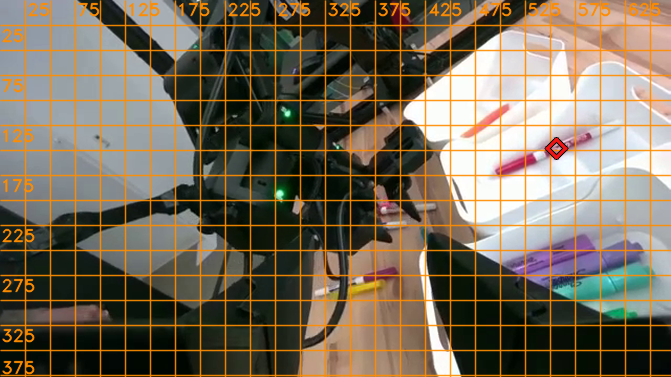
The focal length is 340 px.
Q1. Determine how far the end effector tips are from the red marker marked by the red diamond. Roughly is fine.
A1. about 38 cm

